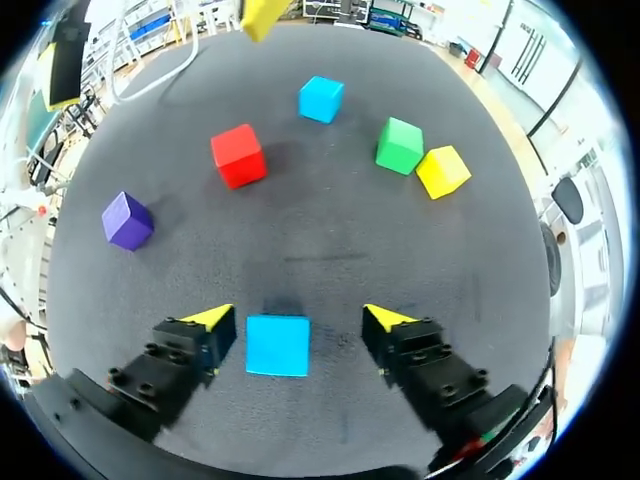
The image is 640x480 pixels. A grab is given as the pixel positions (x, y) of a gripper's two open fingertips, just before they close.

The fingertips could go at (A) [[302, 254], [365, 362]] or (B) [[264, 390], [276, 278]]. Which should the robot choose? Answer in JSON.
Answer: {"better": "B", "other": "misses"}

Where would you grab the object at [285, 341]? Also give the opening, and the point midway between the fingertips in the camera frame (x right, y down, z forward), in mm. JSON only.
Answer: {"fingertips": [[237, 334], [327, 339]], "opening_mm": 53, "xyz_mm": [-14, 61, 110]}

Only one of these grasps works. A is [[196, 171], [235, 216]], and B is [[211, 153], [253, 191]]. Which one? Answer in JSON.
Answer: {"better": "B", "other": "slips"}

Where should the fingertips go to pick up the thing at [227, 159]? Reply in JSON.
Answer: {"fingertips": [[209, 176], [274, 151]]}

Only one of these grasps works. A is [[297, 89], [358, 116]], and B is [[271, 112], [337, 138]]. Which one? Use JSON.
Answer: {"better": "A", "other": "misses"}

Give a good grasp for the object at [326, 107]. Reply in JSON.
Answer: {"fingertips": [[296, 98], [348, 113]]}

